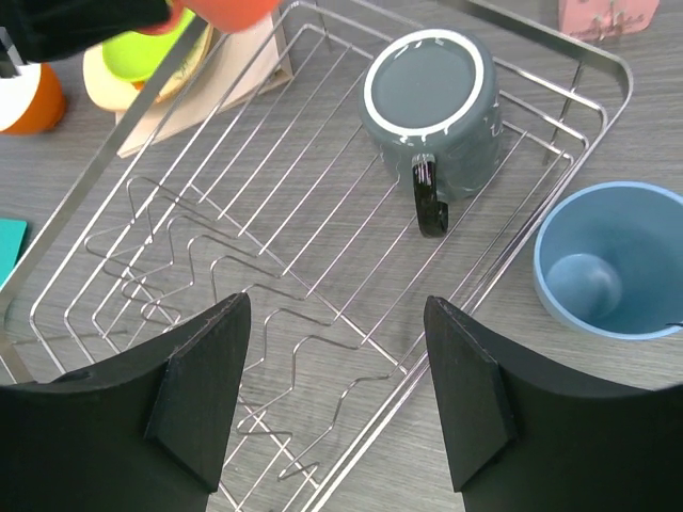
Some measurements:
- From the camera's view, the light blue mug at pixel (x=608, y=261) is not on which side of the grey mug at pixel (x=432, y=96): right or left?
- left
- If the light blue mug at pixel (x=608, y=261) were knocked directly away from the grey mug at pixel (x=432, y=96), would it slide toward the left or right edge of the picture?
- right
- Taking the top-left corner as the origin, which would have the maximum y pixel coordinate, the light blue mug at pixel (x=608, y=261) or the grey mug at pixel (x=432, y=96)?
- the light blue mug
